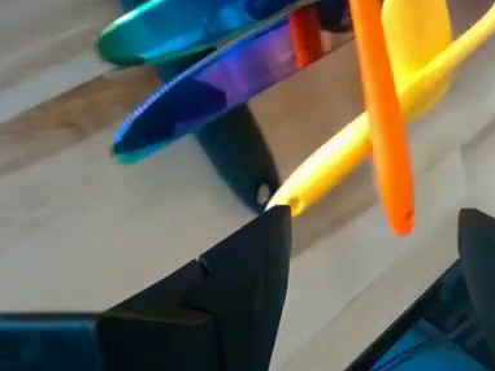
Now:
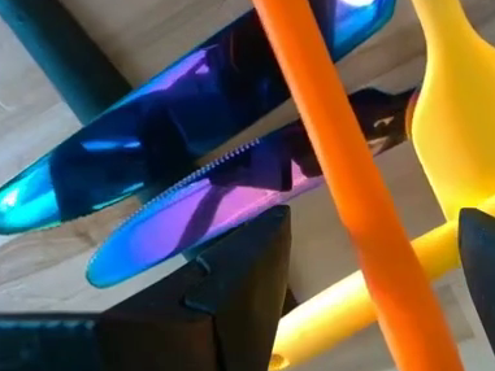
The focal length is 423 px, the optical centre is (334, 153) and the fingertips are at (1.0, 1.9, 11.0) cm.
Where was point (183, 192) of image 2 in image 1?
[208, 69]
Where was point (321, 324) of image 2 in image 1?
[326, 172]
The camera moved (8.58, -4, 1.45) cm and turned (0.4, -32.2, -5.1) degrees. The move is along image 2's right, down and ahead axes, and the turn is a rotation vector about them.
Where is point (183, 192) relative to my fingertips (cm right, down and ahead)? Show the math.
Match in image 1: (208, 69)
Lens distortion: small
With the camera's turn undone = (208, 69) rotated by (-0.4, 32.2, 5.1) degrees = (460, 72)
Parallax in x = 460 − 183 = 277 px
Pixels from centre = 460 − 334 = 126 px
Depth = (focal length × move right − pixels from centre × move ahead) / parallax = (423 × 8.58 − 126 × 1.45) / 277 = (3629.34 − 182.7) / 277 = 3446.64 / 277 = 12.4 cm
Right of the camera = (x − centre x) × depth / focal length = (183 − 334) × 12.4 / 423 = -4.4 cm
Down from the camera = (y − centre y) × depth / focal length = (192 − 153) × 12.4 / 423 = 1.1 cm
Offset = (right, down, depth) − fingertips = (-4.4, 1.1, 12.4) − (1.0, 1.9, 11.0) = (-5.4, -0.8, 1.4) cm
Between the fingers? no
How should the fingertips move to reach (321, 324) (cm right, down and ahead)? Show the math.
Match in image 1: (326, 172)
Lens distortion: small
With the camera's turn undone = (326, 172) rotated by (-0.4, 32.2, 5.1) degrees = (587, 190)
Parallax in x = 587 − 321 = 266 px
Pixels from centre = 587 − 334 = 253 px
Depth = (focal length × move right − pixels from centre × move ahead) / parallax = (423 × 8.58 − 253 × 1.45) / 266 = (3629.34 − 366.85) / 266 = 3262.49 / 266 = 12.3 cm
Right of the camera = (x − centre x) × depth / focal length = (321 − 334) × 12.3 / 423 = -0.4 cm
Down from the camera = (y − centre y) × depth / focal length = (324 − 153) × 12.3 / 423 = 5.0 cm
Offset = (right, down, depth) − fingertips = (-0.4, 5.0, 12.3) − (1.0, 1.9, 11.0) = (-1.4, 3.1, 1.3) cm
Between the fingers? no
